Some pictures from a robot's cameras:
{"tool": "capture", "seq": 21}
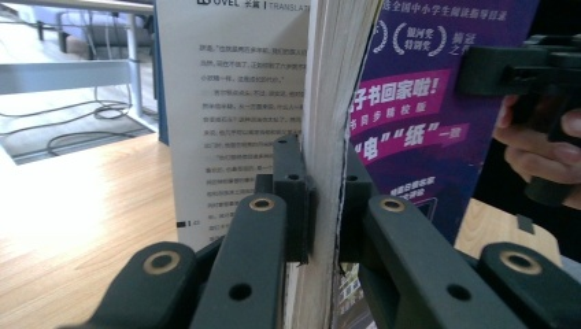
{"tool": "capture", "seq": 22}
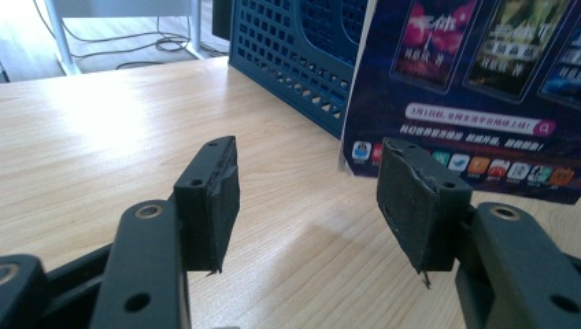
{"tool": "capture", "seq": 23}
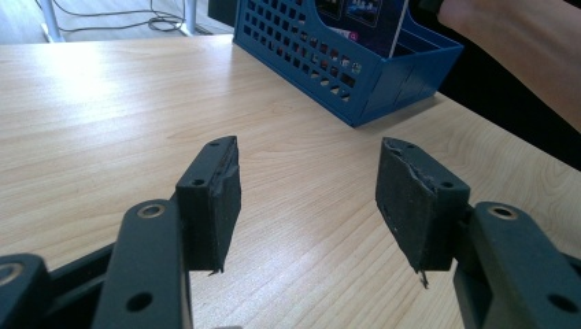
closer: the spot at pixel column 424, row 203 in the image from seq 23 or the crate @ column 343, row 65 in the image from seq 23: spot at pixel column 424, row 203 in the image from seq 23
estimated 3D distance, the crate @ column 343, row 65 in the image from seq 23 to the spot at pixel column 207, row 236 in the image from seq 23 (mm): 315
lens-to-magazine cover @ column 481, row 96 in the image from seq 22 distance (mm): 201
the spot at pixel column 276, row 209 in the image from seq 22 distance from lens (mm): 266
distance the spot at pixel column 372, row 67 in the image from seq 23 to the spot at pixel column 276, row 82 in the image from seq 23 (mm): 136
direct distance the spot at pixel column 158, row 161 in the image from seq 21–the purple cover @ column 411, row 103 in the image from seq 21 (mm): 380
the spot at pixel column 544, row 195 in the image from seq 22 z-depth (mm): 222
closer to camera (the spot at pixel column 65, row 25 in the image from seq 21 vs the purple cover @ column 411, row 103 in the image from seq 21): purple cover @ column 411, row 103 in the image from seq 21
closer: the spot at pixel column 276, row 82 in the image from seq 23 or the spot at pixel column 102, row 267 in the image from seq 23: spot at pixel column 102, row 267 in the image from seq 23
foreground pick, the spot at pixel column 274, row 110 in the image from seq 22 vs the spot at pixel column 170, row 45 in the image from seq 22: spot at pixel column 274, row 110 in the image from seq 22
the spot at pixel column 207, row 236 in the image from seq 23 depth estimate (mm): 79
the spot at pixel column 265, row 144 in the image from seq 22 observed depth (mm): 338
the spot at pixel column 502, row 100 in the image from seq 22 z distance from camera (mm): 200
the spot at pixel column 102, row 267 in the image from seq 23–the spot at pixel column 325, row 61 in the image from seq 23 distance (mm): 353
